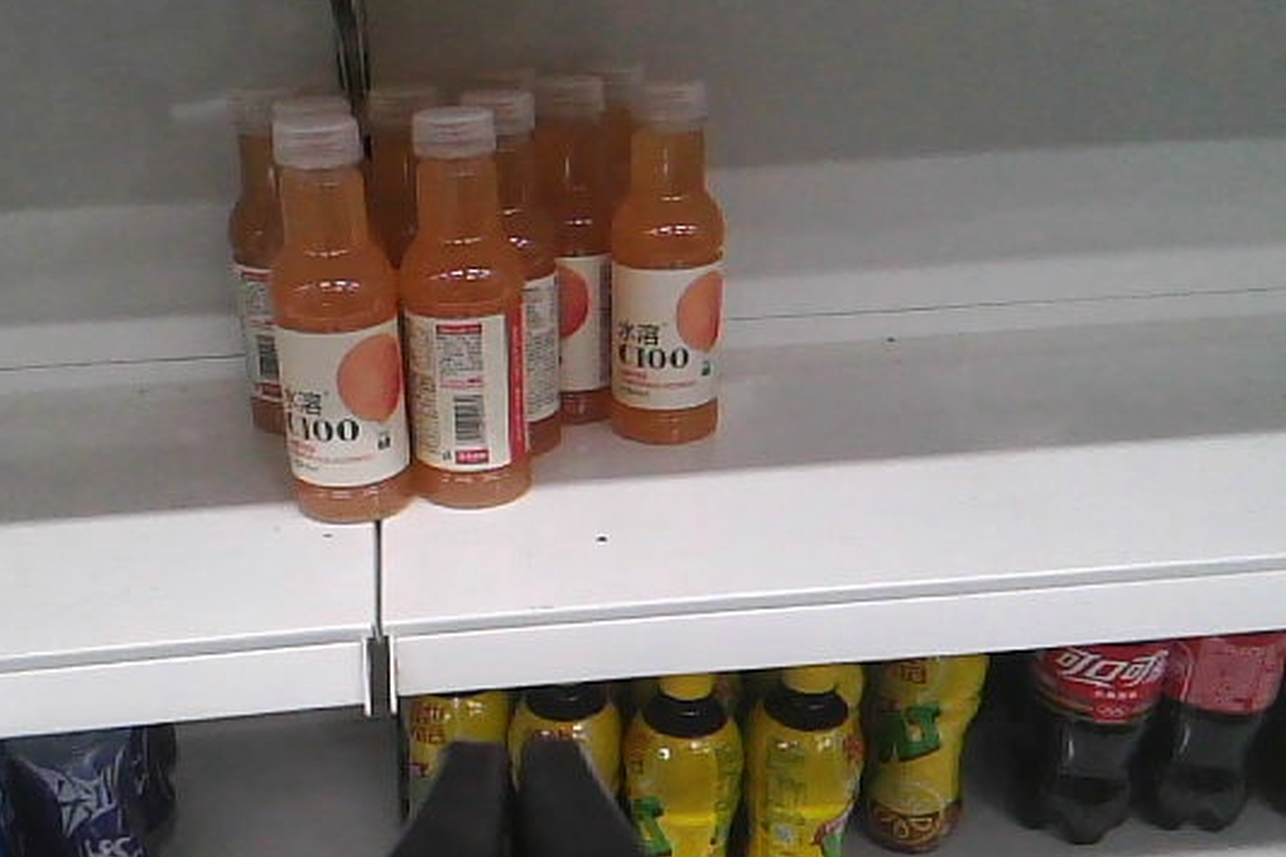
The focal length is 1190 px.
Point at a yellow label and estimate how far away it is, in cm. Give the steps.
Position in the image: (800, 773)
Opposite edges: (746, 804), (847, 817)
Apparent span = √((847 - 746)² + (817 - 804)²) = 102 px
Real span ≈ 5.6 cm
Depth = focal length · real span / apparent span = 1190 · 5.6 / 102 = 65.3 cm
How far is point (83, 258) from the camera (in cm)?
77.9
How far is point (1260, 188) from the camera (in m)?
0.834
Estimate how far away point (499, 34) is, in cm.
74.9
